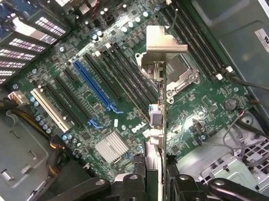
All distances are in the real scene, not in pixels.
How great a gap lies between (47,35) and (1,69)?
0.262 feet

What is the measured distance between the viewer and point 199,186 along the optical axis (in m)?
0.107

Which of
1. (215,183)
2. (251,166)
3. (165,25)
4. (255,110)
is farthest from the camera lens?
(255,110)

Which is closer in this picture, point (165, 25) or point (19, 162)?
point (19, 162)

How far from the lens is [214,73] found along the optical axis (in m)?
0.330

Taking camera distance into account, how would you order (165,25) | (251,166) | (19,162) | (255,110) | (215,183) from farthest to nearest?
(255,110) → (165,25) → (251,166) → (19,162) → (215,183)

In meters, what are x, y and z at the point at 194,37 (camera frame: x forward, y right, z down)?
(0.330, 0.099, -0.103)

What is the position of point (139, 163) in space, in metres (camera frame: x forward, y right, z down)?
(0.141, 0.003, 0.045)

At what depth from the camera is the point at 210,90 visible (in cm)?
34.2

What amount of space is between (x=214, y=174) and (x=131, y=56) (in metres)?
0.220

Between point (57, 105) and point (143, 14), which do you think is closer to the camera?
point (143, 14)

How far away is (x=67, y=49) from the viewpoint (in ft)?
1.098

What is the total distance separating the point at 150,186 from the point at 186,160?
279 millimetres

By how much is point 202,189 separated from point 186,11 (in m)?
0.295

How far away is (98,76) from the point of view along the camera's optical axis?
0.329m

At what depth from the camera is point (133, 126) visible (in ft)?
1.148

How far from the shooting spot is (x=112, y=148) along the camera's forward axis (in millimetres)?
347

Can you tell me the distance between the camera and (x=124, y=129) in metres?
0.348

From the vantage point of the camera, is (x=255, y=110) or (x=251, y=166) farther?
(x=255, y=110)

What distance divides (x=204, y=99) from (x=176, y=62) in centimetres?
8.0

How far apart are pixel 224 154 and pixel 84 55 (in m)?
0.306

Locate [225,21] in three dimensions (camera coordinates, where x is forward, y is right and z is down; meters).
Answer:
(0.279, 0.127, -0.111)

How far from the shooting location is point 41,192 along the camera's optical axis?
247 millimetres
